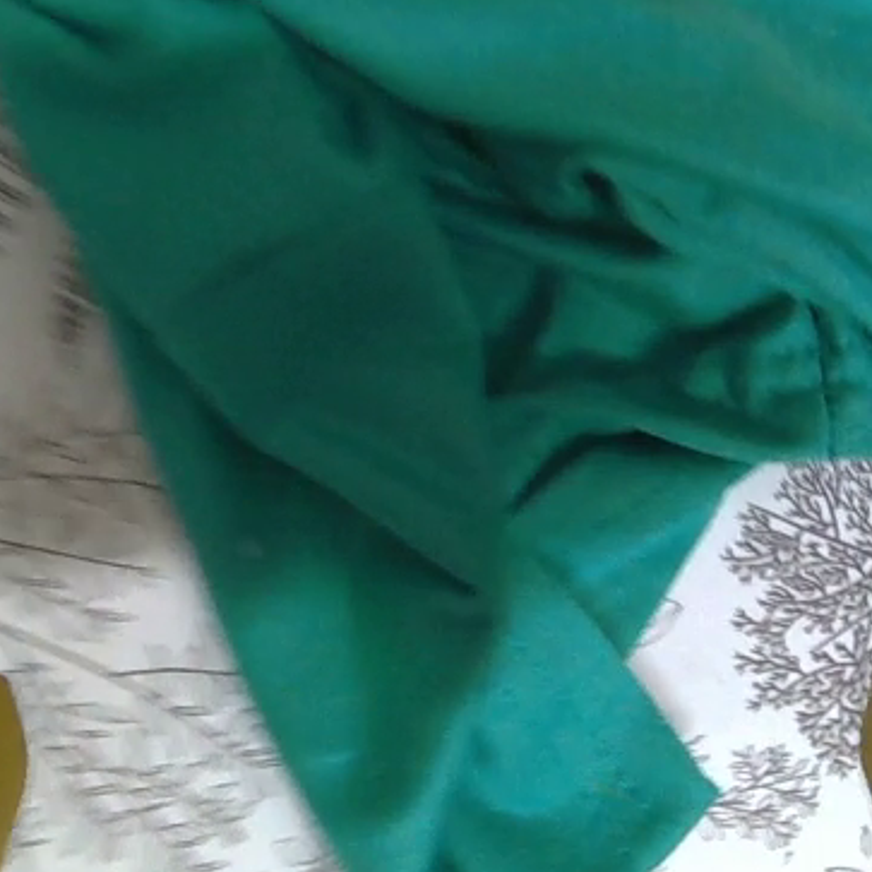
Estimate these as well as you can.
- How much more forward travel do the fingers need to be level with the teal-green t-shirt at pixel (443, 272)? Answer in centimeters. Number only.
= 6.3
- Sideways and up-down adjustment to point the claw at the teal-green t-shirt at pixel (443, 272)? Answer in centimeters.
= right by 0.1, up by 2.3
